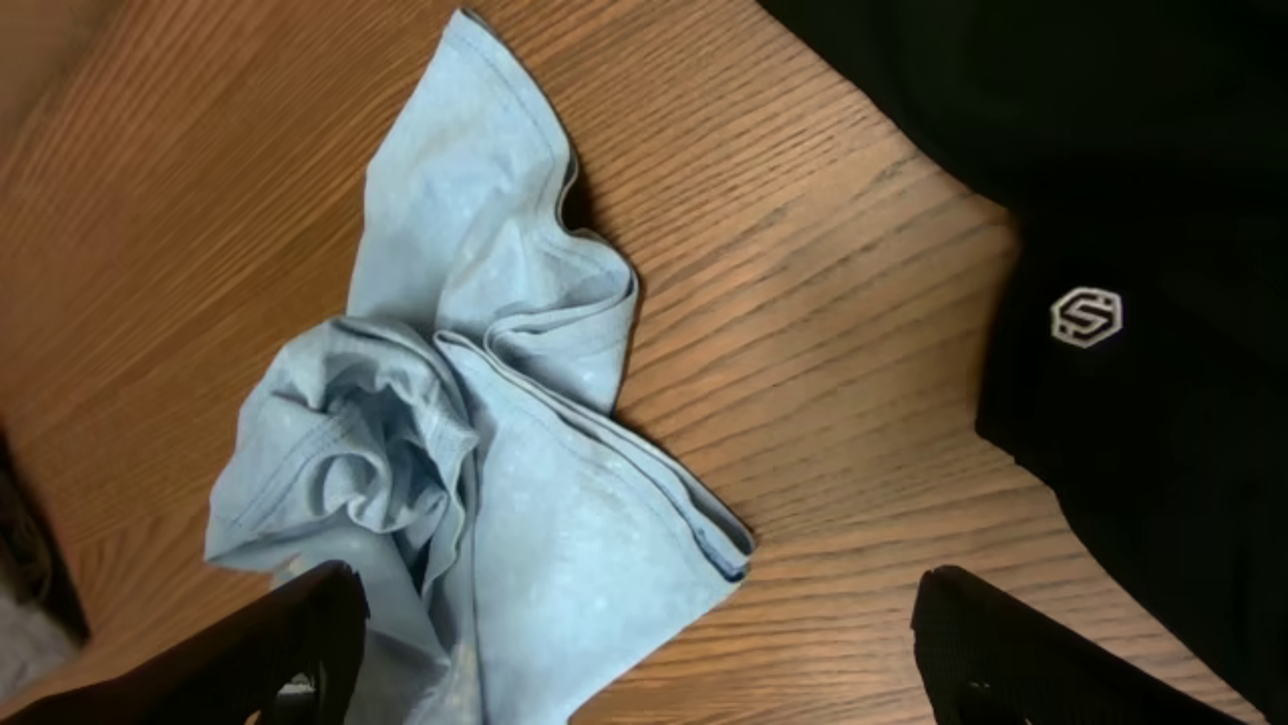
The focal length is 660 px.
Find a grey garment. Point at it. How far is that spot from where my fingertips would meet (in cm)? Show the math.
Where the fingertips would meet: at (636, 599), depth ~ 9.5 cm
Grey garment: at (435, 464), depth ~ 28.8 cm
Forward = object depth - fingertip depth = 28.8 - 9.5 = 19.3 cm
Right of the fingertips ~ -8.9 cm
Down from the fingertips ~ 1.1 cm
Distance = sqrt(forward**2 + right**2 + down**2) = sqrt(19.3**2 + (-8.9)**2 + 1.1**2) = 21.3 cm
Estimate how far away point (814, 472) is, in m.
0.253
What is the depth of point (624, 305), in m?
0.259
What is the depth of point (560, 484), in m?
0.300
